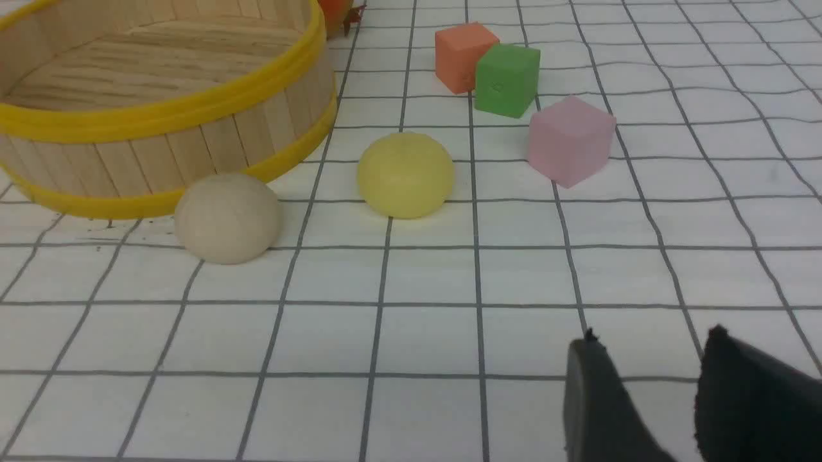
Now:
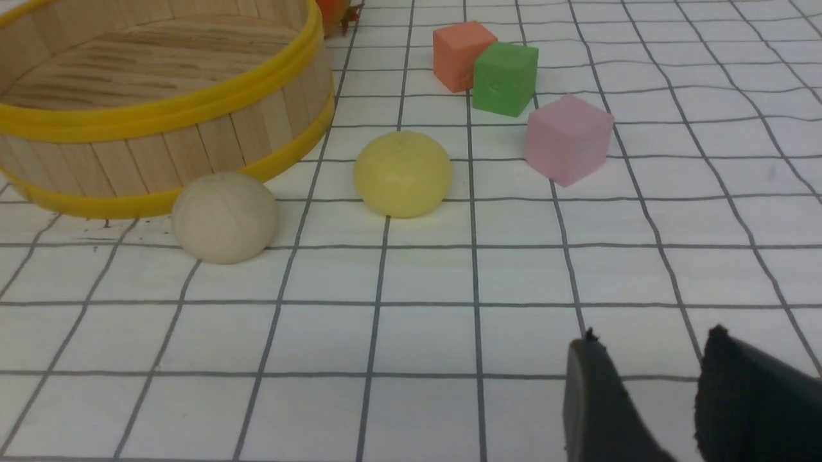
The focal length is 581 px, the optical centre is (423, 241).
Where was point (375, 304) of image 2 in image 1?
[378, 305]
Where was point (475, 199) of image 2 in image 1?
[477, 200]
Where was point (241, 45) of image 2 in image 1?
[243, 46]
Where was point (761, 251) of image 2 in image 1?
[763, 253]
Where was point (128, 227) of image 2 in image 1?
[131, 227]
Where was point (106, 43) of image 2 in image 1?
[109, 44]
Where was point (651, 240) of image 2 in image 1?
[653, 241]
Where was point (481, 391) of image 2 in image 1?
[483, 392]
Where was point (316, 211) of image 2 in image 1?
[319, 212]
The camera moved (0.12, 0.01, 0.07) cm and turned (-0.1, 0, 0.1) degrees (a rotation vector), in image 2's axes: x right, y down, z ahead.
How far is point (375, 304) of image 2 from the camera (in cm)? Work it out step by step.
Same point in image 1: (378, 305)
Lens distortion: small
With the camera's turn undone = (378, 305) rotated by (0.1, 0, -0.1) degrees = (378, 304)
Shift in x = 378 - 375 = 3 px, too small to triangulate
Estimated depth ≈ 28.5 cm
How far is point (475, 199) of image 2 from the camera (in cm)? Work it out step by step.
Same point in image 1: (477, 200)
Lens distortion: small
With the camera's turn undone = (477, 200) rotated by (0.1, 0, -0.1) degrees = (477, 199)
Shift in x = 477 - 475 = 2 px, too small to triangulate
Estimated depth ≈ 34.2 cm
